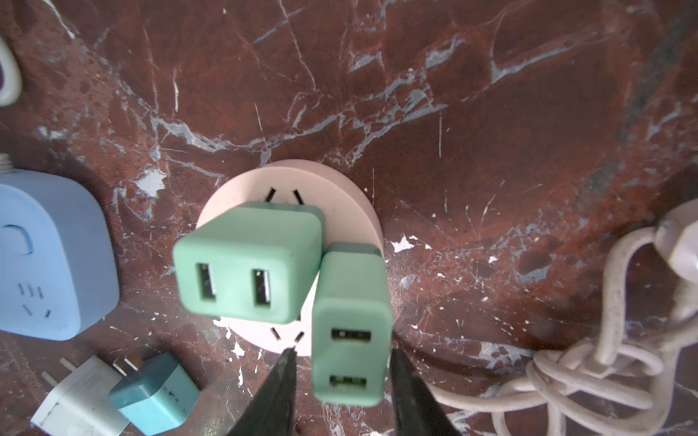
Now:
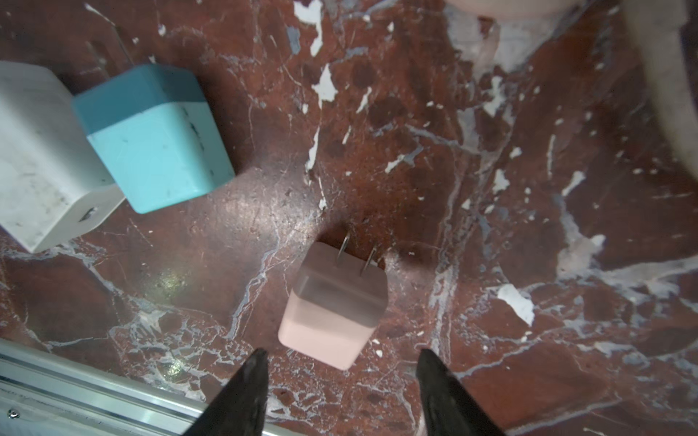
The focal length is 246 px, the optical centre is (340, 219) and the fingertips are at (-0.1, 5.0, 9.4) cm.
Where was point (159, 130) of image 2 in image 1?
[153, 404]
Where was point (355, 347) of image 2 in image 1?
out of view
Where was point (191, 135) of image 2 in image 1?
[169, 399]
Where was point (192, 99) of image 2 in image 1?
[169, 373]
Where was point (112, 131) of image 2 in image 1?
[130, 407]
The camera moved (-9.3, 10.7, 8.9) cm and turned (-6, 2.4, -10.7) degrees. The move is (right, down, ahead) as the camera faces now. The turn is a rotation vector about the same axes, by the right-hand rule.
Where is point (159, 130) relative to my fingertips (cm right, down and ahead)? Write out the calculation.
Same point in image 1: (153, 404)
Lens distortion: small, but non-square pixels can throw off triangulation
Depth by eye ≈ 8.9 cm
Right of the camera ≈ -6.5 cm
Down from the camera ≈ -3.0 cm
Offset = (right, down, depth) - fingertips = (-6.5, -3.0, 8.9) - (-0.1, 5.0, 9.4) = (-6.4, -8.0, -0.5) cm
Is that point where the fingertips would close? no
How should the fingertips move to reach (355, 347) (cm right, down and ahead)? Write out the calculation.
Same point in image 1: out of view, so can't triangulate
Depth by eye ≈ 11.3 cm
Right of the camera ≈ 0.7 cm
Down from the camera ≈ 5.5 cm
Offset = (right, down, depth) - fingertips = (0.7, 5.5, 11.3) - (-0.1, 5.0, 9.4) = (0.8, 0.5, 1.9) cm
Is that point where the fingertips would close? maybe
